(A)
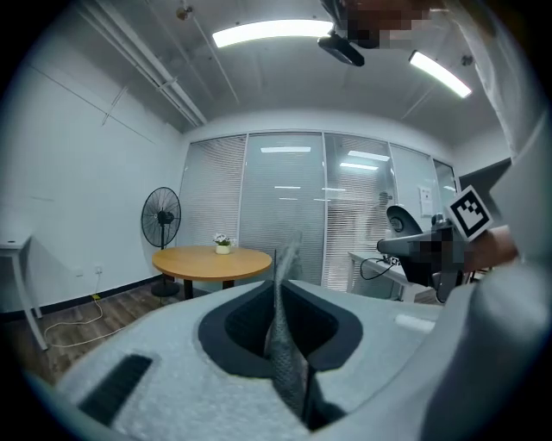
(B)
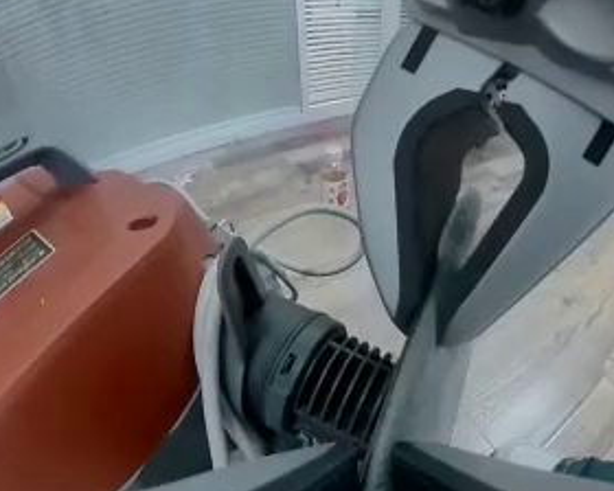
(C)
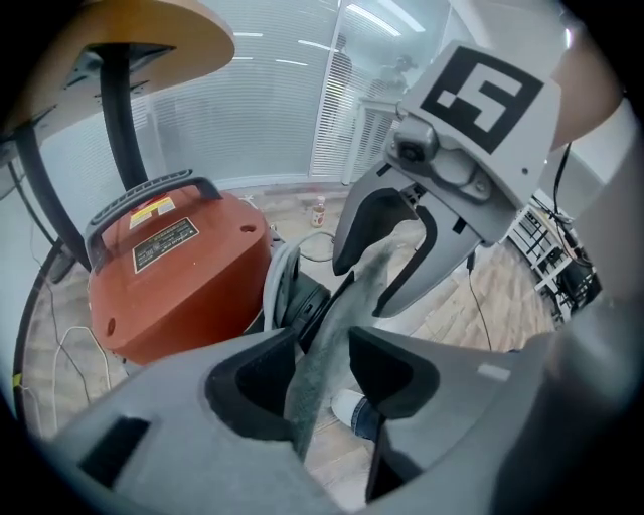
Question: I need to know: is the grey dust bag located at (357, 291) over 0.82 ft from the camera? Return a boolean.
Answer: False

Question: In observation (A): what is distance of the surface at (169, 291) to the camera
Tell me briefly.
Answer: Close to 4.3 ft.

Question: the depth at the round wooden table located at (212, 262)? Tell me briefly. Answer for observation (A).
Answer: Depth: 2.8 ft.

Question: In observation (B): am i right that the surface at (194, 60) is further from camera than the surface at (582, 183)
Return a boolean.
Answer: True

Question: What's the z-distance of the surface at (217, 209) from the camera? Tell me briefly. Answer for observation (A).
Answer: 5.6 ft, roughly.

